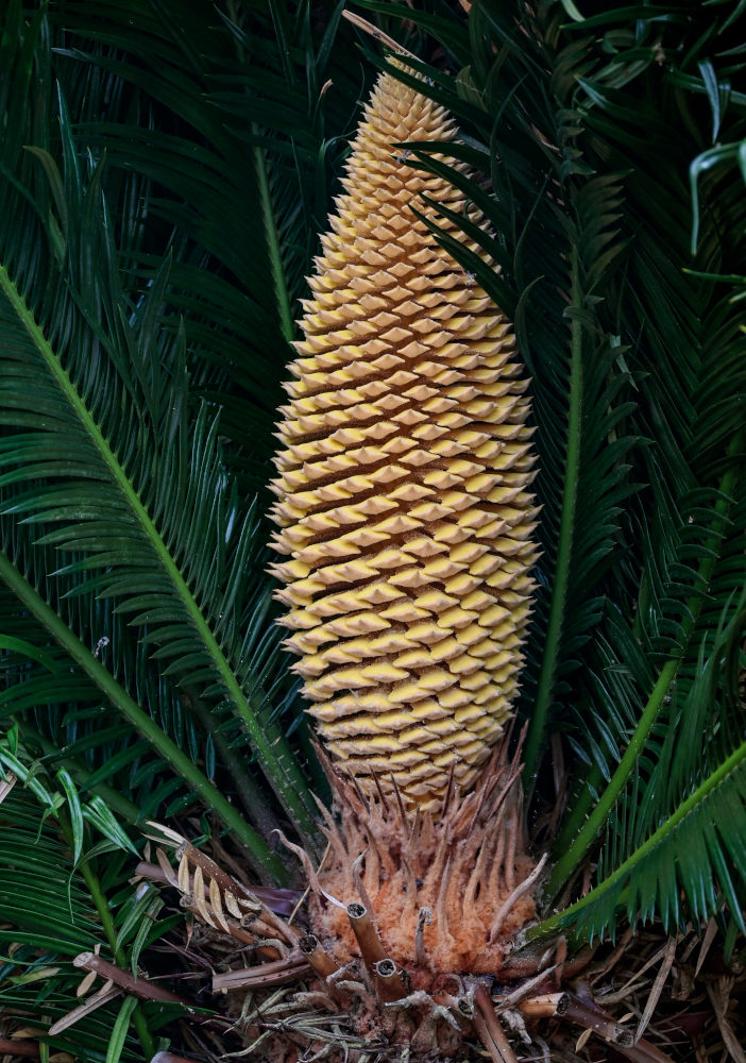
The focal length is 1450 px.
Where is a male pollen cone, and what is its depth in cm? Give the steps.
Pixel: (405, 477)
Edges: (394, 79), (416, 802)
Apparent size = √((416 − 394)² + (802 − 79)²) = 723 px
Real size ≈ 42.1 cm
Depth = focal length × real size / apparent size = 1450 × 42.1 / 723 = 84.4 cm
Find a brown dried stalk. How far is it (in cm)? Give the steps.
Pixel: (126, 979)
Edges: (75, 957), (190, 1009)
Apparent size = √((190 − 75)² + (1009 − 957)²) = 126 px
Real size ≈ 7.8 cm
Depth = focal length × real size / apparent size = 1450 × 7.8 / 126 = 89.8 cm
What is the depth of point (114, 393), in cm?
91.5
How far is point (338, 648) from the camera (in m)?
0.847
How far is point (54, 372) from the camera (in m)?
0.898
